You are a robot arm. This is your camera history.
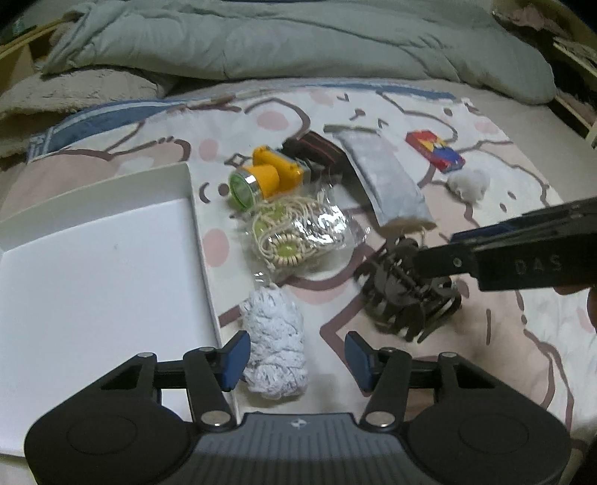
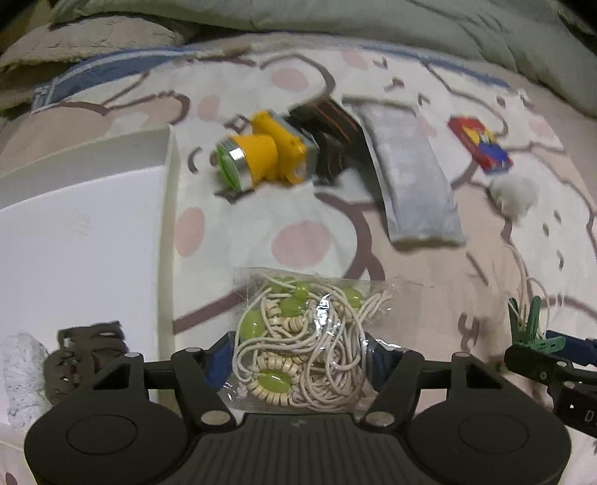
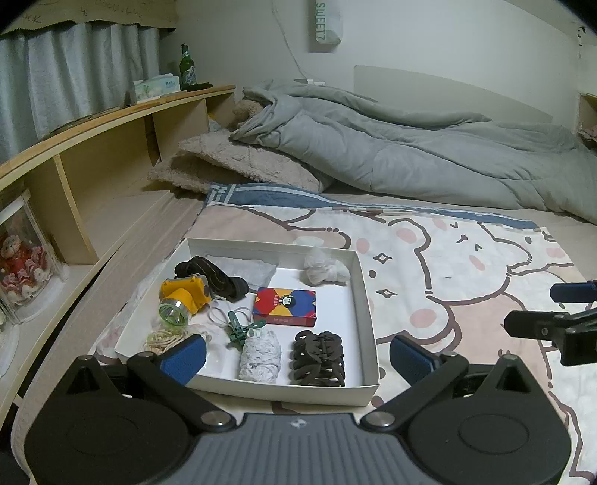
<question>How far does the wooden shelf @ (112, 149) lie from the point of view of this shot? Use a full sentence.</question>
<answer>Relative to the camera, the wooden shelf @ (112, 149) sits at a depth of 72.6 centimeters.</answer>
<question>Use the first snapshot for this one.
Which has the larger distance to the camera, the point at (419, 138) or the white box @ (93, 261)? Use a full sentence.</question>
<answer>Between the point at (419, 138) and the white box @ (93, 261), the more distant from the lens is the point at (419, 138).</answer>
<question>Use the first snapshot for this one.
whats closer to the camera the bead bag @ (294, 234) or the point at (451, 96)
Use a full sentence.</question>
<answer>Comparing the bead bag @ (294, 234) with the point at (451, 96), the nearer to the camera is the bead bag @ (294, 234).</answer>
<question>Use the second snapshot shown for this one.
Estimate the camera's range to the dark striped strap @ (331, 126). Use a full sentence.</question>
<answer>The distance between the lens and the dark striped strap @ (331, 126) is 22.4 centimeters.</answer>
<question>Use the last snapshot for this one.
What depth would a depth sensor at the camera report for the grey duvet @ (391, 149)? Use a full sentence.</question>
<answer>The depth at the grey duvet @ (391, 149) is 78.0 centimeters.</answer>
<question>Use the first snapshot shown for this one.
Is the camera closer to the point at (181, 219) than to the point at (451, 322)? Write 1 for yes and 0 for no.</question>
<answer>0</answer>
